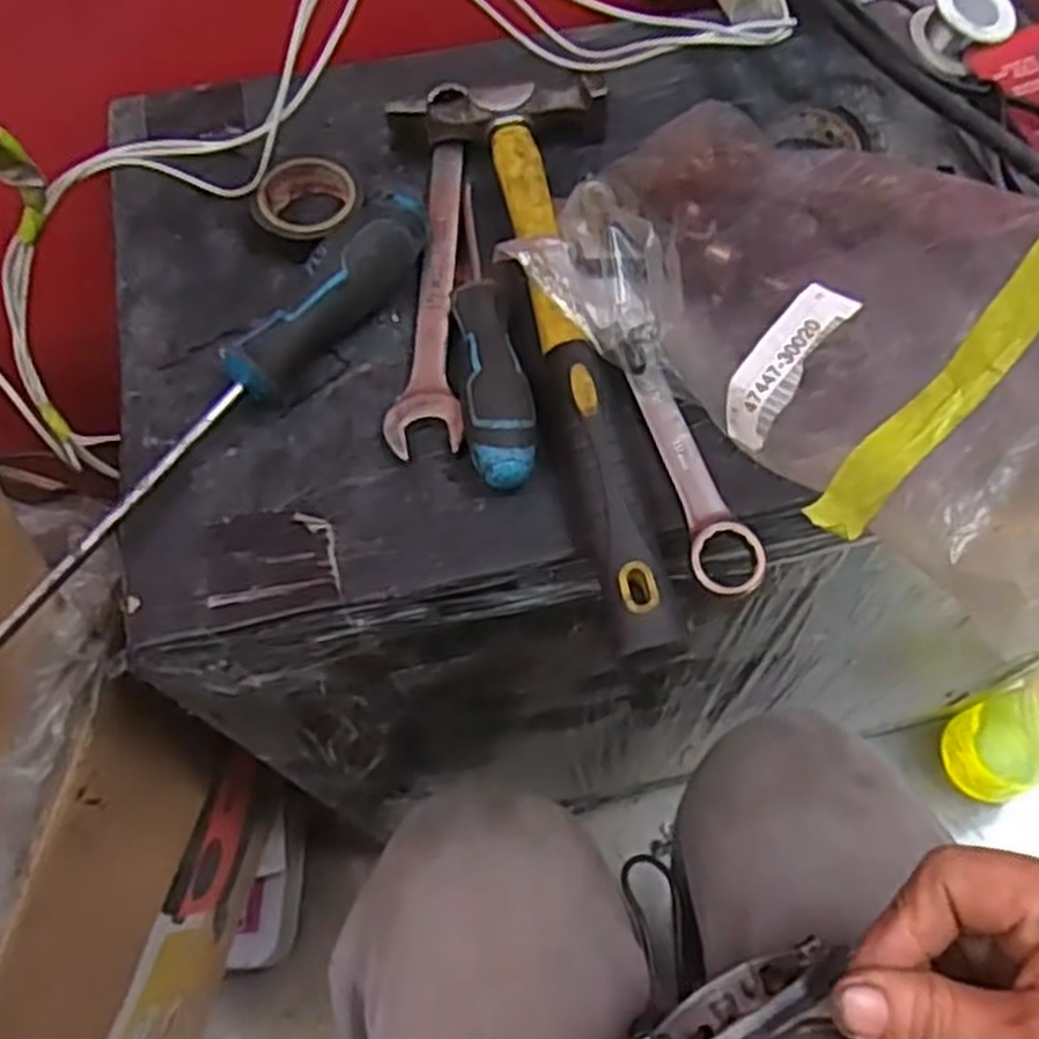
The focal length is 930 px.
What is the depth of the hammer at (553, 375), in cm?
38.3
